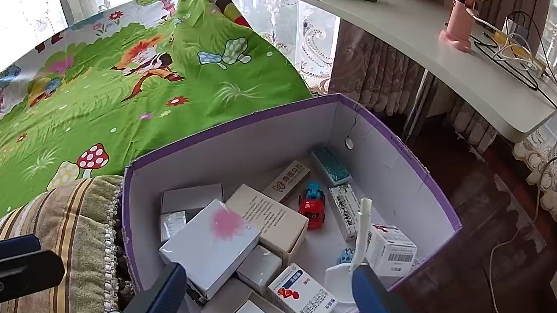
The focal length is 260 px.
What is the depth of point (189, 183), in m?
0.348
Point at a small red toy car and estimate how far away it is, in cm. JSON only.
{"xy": [312, 207], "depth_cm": 33.1}
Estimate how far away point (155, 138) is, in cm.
30.0
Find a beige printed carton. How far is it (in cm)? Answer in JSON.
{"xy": [270, 215], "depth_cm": 30.1}
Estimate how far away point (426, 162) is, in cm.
113.4
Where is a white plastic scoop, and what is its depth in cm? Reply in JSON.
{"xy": [358, 256], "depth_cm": 26.2}
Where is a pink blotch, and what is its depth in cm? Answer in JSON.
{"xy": [227, 222], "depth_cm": 26.9}
